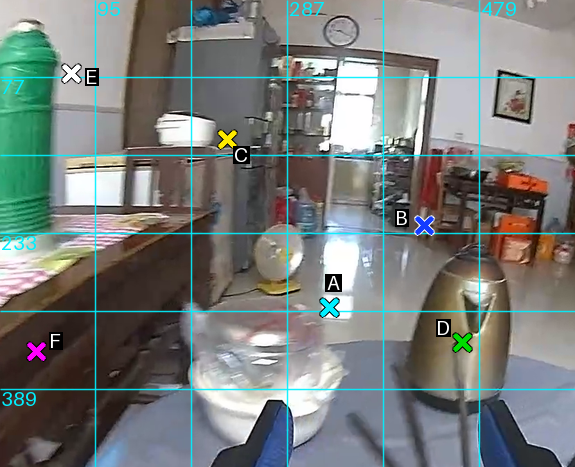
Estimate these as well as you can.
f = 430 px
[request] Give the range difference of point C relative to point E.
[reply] 3.5 feet
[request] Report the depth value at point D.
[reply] 1.7 feet
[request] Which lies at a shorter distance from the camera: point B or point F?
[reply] Point F
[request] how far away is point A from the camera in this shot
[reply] 8.1 feet
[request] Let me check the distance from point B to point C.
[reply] 8.3 feet
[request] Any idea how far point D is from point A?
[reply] 6.5 feet
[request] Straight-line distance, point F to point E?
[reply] 5.9 feet
